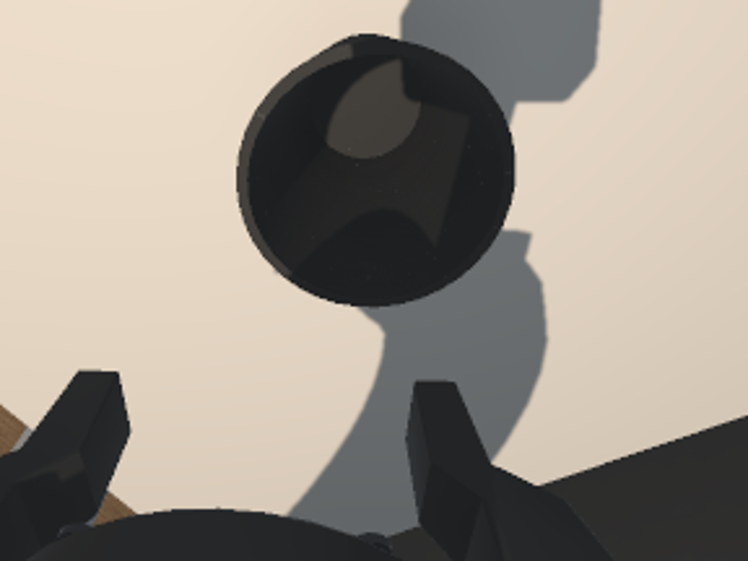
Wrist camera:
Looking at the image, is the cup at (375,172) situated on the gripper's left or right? Right.
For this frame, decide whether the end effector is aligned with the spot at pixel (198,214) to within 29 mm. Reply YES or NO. NO.
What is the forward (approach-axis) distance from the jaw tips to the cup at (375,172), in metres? 0.132 m.
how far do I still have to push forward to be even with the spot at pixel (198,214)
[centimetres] 15.4 cm.
